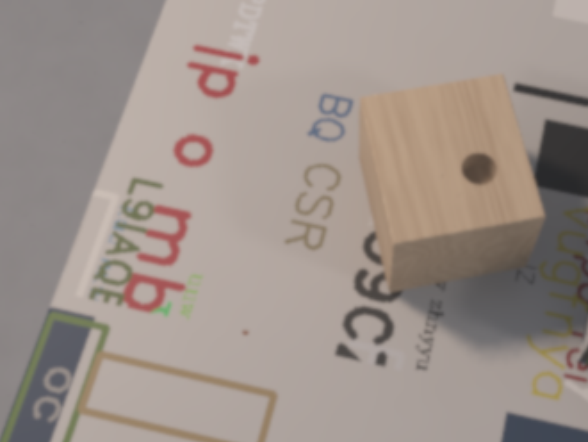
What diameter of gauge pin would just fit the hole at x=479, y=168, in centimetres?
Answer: 1.6
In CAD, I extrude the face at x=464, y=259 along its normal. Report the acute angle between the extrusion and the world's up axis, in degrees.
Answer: 90
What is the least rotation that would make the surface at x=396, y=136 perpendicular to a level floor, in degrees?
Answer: 90
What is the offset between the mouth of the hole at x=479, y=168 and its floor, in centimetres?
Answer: 1.3
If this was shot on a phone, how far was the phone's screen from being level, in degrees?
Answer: 24
